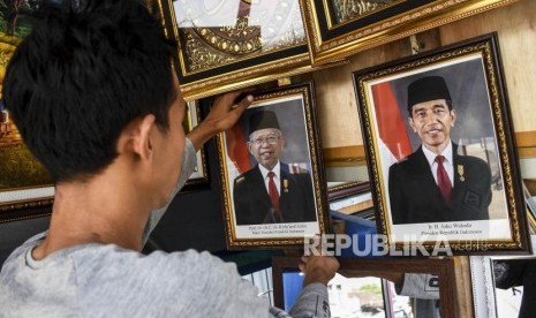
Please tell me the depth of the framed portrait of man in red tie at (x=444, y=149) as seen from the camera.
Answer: Roughly 2.06 metres from the viewpoint.
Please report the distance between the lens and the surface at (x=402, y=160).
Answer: The depth is 2.14 metres.
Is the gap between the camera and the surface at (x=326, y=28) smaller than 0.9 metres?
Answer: no
